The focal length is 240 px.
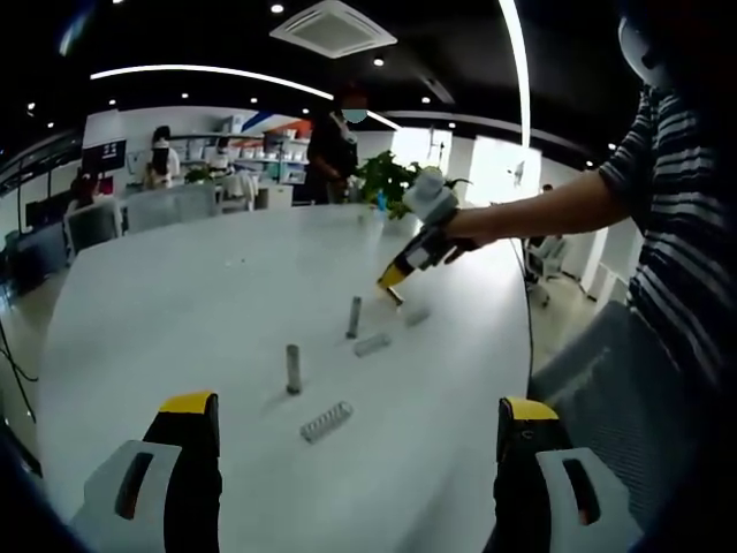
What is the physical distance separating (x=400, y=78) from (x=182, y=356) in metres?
4.968

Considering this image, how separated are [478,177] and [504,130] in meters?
1.324

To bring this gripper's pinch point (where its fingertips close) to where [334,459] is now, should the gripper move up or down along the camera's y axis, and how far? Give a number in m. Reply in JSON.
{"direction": "down", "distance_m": 0.085}

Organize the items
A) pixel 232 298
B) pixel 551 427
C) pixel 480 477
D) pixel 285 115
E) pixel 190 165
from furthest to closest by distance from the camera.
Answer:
pixel 285 115, pixel 190 165, pixel 232 298, pixel 480 477, pixel 551 427

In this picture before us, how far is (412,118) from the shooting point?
476.4 centimetres

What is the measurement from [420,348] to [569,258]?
17.666 feet

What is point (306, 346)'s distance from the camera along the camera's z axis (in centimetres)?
29.4

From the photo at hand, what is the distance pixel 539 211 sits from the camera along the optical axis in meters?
0.264

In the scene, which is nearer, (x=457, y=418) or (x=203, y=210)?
(x=457, y=418)

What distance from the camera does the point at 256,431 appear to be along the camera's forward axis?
0.173 m

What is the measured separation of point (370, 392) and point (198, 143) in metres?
5.515

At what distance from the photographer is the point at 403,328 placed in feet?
1.174

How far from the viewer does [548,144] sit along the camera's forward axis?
10.841 feet

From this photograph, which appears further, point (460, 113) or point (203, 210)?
point (460, 113)

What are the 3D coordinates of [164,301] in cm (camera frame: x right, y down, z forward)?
(-34.4, 2.5, 31.2)

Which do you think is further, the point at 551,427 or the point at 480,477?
the point at 480,477

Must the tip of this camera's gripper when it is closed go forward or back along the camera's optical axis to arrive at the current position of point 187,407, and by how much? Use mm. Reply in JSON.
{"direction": "back", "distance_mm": 42}

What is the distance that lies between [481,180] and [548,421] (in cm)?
533.2

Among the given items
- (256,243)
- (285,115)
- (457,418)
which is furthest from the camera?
(285,115)

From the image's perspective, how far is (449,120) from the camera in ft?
14.307

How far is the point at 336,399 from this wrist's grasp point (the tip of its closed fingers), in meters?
0.128

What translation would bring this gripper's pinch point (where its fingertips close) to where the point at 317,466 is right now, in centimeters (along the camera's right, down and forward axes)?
(-4.3, 8.7, 4.1)

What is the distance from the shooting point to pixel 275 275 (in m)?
0.460

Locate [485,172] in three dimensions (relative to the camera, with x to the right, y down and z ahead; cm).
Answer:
(247.7, -236.5, 422.7)

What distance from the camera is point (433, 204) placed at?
32.0 cm

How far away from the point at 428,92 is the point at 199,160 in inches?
186.28

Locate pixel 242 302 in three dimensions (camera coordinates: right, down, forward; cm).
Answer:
(-19.8, 2.6, 35.7)
